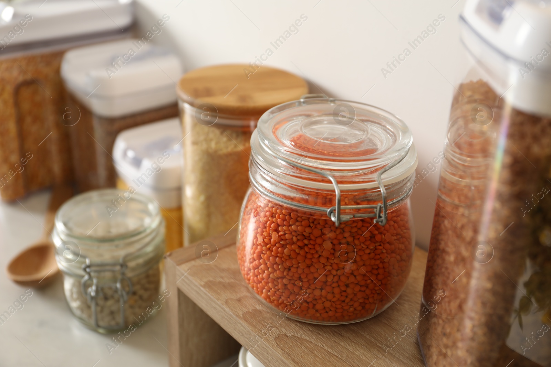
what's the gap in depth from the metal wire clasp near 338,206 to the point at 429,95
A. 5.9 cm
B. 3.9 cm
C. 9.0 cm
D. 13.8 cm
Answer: C
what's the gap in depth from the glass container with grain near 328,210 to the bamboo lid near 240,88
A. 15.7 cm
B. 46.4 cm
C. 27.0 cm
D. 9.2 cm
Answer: A
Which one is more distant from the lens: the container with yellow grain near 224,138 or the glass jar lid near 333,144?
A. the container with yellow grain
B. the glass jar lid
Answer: A
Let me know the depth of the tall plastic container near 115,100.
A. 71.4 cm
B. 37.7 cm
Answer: A
